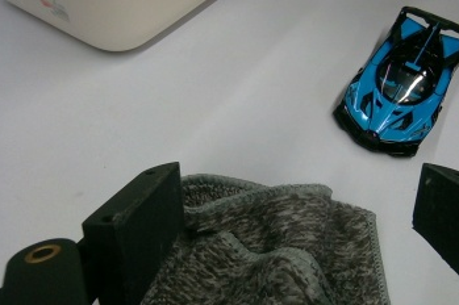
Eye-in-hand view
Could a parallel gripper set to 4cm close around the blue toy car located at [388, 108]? no
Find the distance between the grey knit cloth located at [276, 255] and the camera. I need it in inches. 4.9in
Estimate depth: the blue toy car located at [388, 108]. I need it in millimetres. 206mm
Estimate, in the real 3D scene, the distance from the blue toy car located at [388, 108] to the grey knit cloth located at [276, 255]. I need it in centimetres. 14.0cm
